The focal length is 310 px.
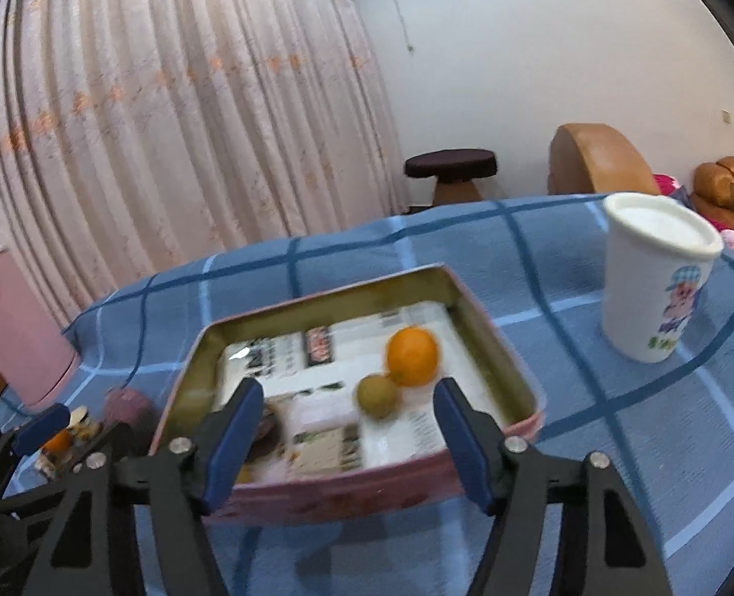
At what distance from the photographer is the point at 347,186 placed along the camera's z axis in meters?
1.856

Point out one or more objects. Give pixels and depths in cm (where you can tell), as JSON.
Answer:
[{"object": "pink tin box", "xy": [355, 495], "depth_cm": 11.2}, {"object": "white cup", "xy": [658, 282]}, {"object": "small green fruit", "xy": [377, 394], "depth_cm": 17.1}]

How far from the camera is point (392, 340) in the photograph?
19.3 centimetres

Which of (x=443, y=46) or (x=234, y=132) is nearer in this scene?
(x=234, y=132)

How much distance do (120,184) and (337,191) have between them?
1236 mm

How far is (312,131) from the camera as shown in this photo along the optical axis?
5.047 ft

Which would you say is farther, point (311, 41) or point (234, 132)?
point (311, 41)

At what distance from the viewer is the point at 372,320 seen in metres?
0.251

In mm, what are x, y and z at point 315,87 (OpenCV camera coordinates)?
(-281, -1241, 1505)

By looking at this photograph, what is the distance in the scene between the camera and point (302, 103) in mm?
1435

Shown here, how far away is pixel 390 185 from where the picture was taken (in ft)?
7.421

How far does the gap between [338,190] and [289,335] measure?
1.687 m

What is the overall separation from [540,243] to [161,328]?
0.401m

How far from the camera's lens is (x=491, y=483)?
6.3 centimetres

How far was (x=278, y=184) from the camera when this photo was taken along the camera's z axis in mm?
1356

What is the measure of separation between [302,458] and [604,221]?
1.097 ft

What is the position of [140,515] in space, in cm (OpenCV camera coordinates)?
(-15.0, 14.7, 12.8)
